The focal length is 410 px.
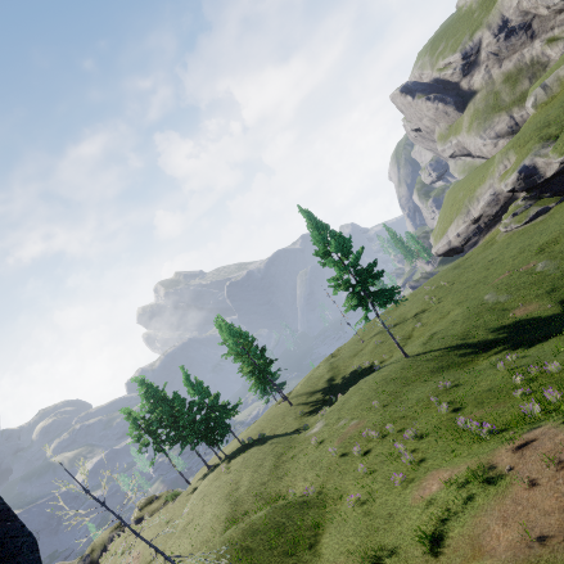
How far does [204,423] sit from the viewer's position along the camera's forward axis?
133 ft

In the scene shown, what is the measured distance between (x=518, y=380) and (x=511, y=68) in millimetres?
61948

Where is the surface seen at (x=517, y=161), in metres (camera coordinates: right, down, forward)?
(26.98, -13.64, 51.90)

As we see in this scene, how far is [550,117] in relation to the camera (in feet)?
167

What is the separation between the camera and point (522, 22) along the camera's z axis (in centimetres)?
6423

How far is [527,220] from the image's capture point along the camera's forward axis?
48158mm

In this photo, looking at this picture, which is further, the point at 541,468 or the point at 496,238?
the point at 496,238

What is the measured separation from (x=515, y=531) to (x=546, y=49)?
2770 inches

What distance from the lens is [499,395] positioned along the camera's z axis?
2135cm

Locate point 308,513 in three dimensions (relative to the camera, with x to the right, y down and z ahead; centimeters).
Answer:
(133, 1199, 2046)

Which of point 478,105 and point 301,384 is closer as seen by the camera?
point 301,384

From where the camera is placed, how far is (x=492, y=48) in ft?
222

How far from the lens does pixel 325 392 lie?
4492cm

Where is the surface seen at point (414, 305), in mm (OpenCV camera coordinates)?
(15305, 3048, 49998)

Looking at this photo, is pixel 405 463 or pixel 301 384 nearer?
pixel 405 463

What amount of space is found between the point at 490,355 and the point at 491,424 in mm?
11972

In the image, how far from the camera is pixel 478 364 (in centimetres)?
2851

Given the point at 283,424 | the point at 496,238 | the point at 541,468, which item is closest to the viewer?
the point at 541,468

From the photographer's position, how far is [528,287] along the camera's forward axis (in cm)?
3533

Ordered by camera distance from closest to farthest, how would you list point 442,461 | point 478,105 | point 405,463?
point 442,461 → point 405,463 → point 478,105

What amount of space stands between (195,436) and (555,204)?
4521 centimetres

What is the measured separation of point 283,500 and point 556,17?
71064mm

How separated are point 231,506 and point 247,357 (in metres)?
20.2
